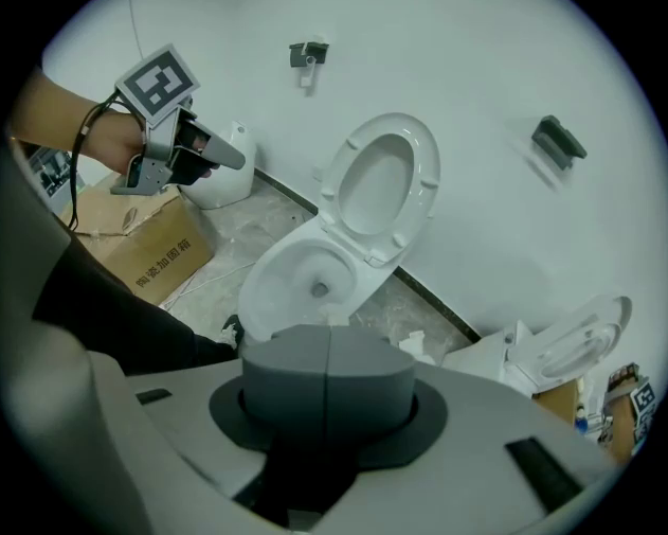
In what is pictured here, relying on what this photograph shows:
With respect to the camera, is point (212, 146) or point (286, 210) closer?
point (212, 146)

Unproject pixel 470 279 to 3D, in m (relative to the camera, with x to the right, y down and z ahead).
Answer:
(0.726, 0.062, 0.698)

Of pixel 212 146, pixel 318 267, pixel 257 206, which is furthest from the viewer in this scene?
pixel 257 206

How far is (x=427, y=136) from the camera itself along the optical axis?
0.977 ft

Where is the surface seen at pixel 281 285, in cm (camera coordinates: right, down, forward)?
(-19.9, 6.8, 58.0)

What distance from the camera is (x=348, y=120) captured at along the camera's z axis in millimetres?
622

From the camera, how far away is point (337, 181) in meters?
0.488

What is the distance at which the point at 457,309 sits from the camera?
2.794 ft

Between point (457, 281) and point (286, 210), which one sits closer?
point (457, 281)

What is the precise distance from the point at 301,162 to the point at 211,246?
2.756ft

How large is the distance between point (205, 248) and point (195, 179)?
0.804 metres

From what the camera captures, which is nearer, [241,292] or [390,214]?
[241,292]

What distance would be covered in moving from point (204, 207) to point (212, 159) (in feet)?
4.315

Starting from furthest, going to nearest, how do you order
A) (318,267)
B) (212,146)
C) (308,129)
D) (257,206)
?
(257,206), (308,129), (318,267), (212,146)

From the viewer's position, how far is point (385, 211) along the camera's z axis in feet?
1.604

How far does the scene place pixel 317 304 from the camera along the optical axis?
685 mm

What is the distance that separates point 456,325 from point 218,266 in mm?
1584

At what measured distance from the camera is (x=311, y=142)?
0.833 metres

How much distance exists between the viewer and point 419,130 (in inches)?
11.83

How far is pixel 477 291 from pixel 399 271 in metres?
0.484

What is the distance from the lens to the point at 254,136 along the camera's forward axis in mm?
1076

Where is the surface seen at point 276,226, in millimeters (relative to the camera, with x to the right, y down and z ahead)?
(-414, -300, 1097)

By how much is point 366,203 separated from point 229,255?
0.868 meters
